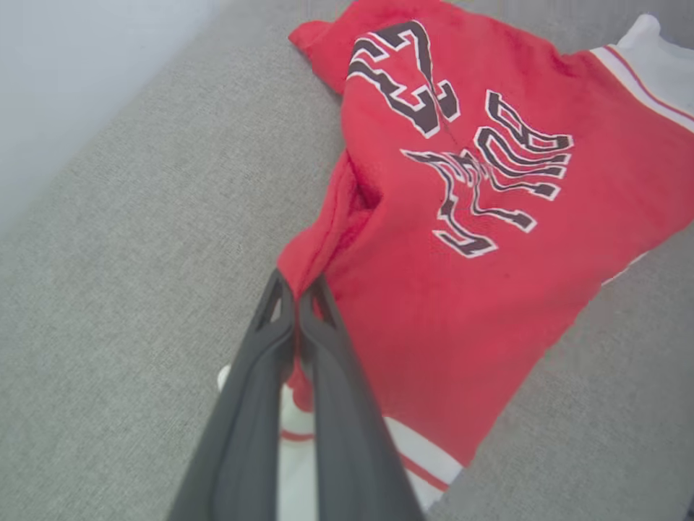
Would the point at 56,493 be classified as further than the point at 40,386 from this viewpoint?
No

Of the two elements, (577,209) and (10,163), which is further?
(10,163)

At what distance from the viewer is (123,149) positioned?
290 mm

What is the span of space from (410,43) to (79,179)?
0.296 m

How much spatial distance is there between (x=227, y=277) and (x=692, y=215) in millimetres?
310

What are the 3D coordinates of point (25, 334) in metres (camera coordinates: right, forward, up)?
(-0.236, 0.233, -0.055)

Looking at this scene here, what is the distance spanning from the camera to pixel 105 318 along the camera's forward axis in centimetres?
23.0

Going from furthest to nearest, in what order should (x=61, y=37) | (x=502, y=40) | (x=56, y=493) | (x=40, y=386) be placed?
(x=61, y=37) → (x=502, y=40) → (x=40, y=386) → (x=56, y=493)

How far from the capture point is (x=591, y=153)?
0.249 meters

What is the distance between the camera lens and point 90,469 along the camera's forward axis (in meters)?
0.198

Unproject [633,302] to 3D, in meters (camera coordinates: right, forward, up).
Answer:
(0.179, 0.233, -0.026)

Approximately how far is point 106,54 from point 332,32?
0.306 m

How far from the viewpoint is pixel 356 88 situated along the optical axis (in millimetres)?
209

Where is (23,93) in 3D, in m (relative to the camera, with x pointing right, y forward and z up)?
(-0.352, 0.334, 0.182)

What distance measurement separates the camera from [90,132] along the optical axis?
41.5 cm

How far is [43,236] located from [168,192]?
12.1 centimetres

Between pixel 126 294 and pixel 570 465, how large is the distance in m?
0.293

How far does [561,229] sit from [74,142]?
0.525m

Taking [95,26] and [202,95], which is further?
[95,26]

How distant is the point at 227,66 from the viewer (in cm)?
31.1

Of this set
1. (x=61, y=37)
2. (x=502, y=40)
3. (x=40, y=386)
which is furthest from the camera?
(x=61, y=37)

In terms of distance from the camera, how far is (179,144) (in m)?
0.280

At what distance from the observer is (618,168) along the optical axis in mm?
245
